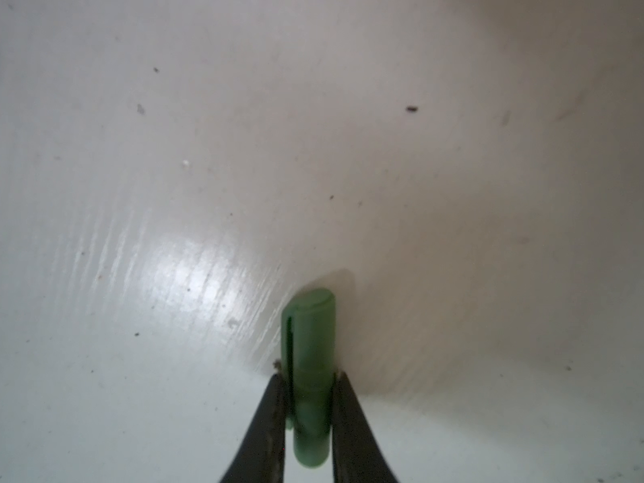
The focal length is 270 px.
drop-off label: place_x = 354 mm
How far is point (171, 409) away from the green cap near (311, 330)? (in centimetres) ~6.7 cm.
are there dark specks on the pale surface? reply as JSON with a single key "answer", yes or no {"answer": "yes"}
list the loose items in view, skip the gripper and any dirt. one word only pen
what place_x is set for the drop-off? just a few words 354 mm
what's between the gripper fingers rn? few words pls a green pen-like object
